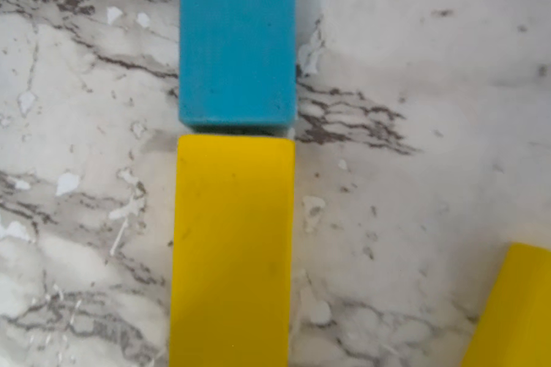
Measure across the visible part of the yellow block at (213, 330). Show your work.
Actual size ~ 2.9 cm
Endpoints: (170, 329), (287, 334)
Size in pixels = sqrt((287 - 170)**2 + (334 - 329)**2) = 117 px
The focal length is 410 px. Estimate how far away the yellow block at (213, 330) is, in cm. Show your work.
Depth = focal length * actual size / size in pixels = 410 * 2.9 / 117 = 10.2 cm
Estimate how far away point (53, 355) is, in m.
0.118
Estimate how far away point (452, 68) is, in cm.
11.6
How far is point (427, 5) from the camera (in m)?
0.117
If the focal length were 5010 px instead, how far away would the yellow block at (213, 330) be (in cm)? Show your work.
Depth = focal length * actual size / size in pixels = 5010 * 2.9 / 117 = 124.2 cm
